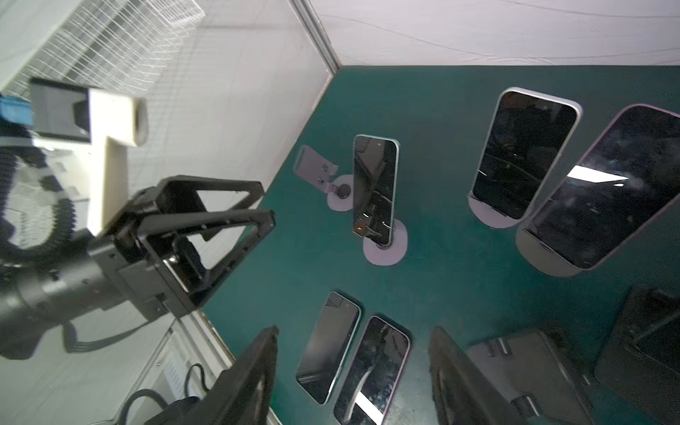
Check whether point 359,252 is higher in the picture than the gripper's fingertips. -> Yes
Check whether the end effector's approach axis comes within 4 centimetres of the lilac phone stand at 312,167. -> No
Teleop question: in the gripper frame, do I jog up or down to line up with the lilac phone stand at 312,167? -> down
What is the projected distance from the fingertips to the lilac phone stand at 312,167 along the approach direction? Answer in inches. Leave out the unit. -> 14.7
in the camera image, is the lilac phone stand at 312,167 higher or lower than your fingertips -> Higher
